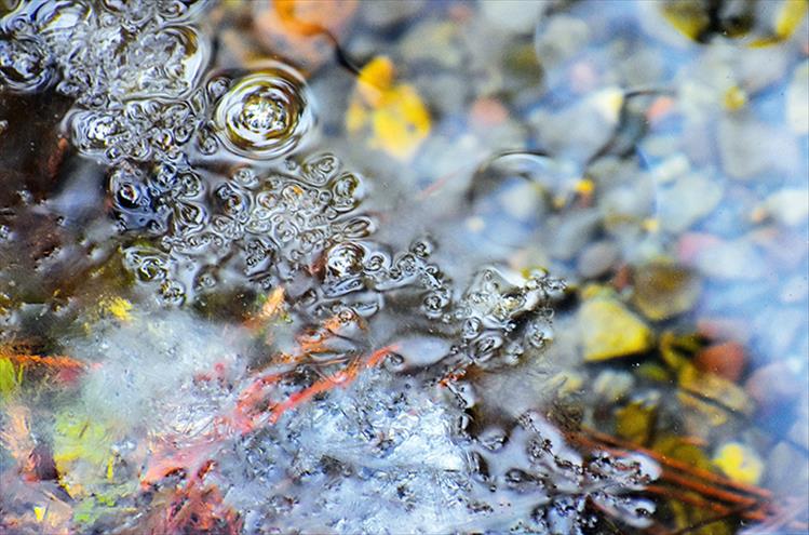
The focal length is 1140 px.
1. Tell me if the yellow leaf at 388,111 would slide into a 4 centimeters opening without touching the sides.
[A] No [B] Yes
[B]
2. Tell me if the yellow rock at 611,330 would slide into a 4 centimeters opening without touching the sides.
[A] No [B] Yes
[B]
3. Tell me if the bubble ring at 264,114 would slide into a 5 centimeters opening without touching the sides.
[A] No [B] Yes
[B]
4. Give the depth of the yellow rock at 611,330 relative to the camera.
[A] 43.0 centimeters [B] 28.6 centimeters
[B]
